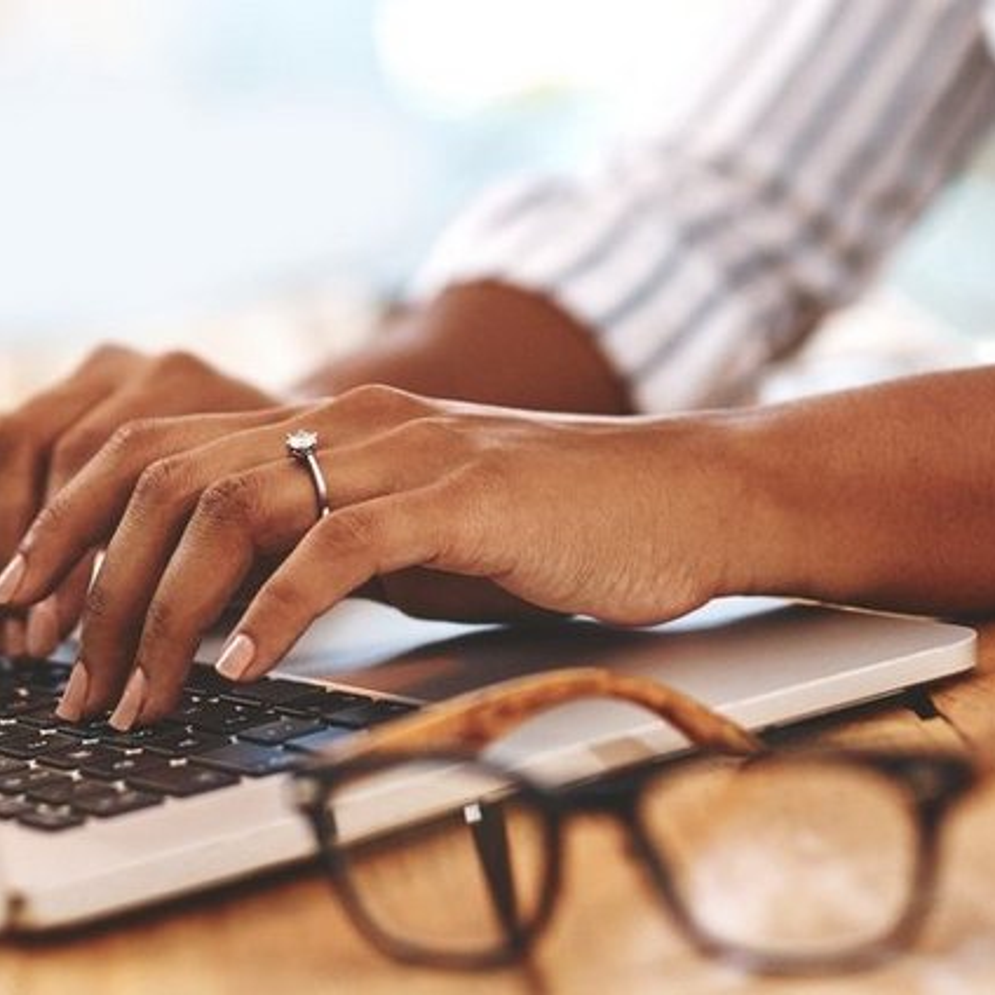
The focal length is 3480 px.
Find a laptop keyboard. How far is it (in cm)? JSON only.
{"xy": [144, 756], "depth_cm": 76.3}
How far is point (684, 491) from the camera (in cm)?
81.1
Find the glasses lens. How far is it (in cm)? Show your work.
Position in the image: (787, 853)
Opposite edges: (644, 822), (921, 883)
Span in the image = √((921 - 644)² + (883 - 822)²) = 284 px
Physical span ≈ 5.5 cm
Distance = focal length × physical span / span in the image = 3480 × 5.5 / 284 = 67.4 cm
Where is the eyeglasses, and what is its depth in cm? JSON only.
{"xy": [677, 817], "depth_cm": 69.7}
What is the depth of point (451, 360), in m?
1.236
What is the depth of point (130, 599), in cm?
80.9
